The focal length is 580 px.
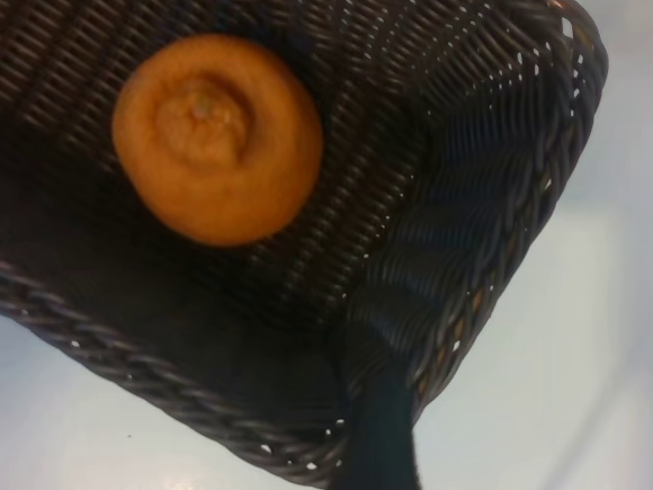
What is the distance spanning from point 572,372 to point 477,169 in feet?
0.45

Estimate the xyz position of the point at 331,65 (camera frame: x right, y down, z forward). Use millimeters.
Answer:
(3, -93, 300)

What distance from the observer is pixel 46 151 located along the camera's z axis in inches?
11.12

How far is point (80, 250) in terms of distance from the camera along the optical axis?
0.24 metres

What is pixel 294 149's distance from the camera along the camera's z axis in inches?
9.17

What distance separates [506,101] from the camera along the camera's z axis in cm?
23.4

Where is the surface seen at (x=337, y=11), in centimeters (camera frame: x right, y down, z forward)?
(0.5, -11.1, 27.5)

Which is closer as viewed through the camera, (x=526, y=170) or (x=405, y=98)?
(x=526, y=170)

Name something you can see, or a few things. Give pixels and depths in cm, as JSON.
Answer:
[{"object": "basket", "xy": [484, 204], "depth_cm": 22.5}, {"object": "orange", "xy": [216, 140], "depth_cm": 21.9}]

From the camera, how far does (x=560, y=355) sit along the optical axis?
31.2cm

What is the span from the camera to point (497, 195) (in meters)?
0.22

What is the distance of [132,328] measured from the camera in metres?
0.20

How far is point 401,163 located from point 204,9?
126 mm

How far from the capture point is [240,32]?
29.3 centimetres

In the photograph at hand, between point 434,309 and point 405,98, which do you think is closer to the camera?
point 434,309

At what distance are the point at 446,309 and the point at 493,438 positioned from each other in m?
0.14

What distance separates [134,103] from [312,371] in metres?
0.13
